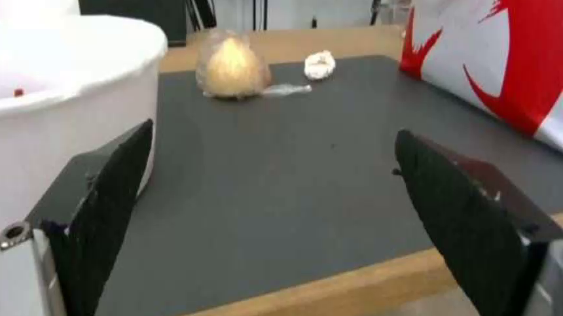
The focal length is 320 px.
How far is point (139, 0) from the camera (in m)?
0.634
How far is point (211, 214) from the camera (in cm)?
25.0
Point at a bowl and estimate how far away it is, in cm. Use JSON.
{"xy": [33, 99], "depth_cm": 16.1}
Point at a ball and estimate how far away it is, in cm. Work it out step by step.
Position in the image: (230, 66)
Endpoints: (196, 63), (265, 63)
Apparent size = 265 - 196 = 69 px
Physical size ≈ 9.5 cm
Distance from the camera = focal length * physical size / apparent size = 320 * 9.5 / 69 = 44.1 cm
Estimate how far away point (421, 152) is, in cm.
10.8
